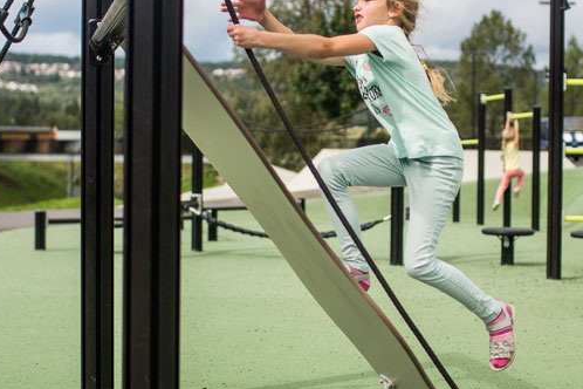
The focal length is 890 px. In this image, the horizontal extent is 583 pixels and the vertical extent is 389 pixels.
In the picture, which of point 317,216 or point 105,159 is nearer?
point 105,159

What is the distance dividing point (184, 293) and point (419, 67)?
474 cm

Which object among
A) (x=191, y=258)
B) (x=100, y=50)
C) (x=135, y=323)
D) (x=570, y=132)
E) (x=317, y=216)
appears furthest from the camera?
(x=570, y=132)

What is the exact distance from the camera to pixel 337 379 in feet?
15.1

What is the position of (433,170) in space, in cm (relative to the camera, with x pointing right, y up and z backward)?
(53, 9, -329)

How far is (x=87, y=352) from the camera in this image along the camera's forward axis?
3924mm

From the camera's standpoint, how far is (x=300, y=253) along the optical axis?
2729 millimetres

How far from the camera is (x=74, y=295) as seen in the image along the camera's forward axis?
7.57m

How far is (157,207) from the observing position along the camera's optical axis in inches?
86.4

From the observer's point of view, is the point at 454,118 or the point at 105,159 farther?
the point at 454,118

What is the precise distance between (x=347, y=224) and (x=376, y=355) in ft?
1.57

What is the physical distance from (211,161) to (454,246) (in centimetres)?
927

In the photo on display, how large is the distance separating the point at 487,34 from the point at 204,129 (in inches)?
2155

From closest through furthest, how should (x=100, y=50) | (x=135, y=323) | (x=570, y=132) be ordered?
1. (x=135, y=323)
2. (x=100, y=50)
3. (x=570, y=132)

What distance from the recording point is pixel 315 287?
2.85 metres

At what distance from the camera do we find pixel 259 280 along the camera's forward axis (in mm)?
8483

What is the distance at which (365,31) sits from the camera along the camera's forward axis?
3177mm

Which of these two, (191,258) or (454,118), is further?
(454,118)

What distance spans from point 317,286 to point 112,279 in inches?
55.6

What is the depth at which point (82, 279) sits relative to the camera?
3924 millimetres

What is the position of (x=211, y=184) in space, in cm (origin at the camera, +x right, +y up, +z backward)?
(-485, 61, -5458)

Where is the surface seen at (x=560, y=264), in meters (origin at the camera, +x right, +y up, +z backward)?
(2.53, -0.66, -8.29)

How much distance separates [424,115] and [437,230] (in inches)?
17.1
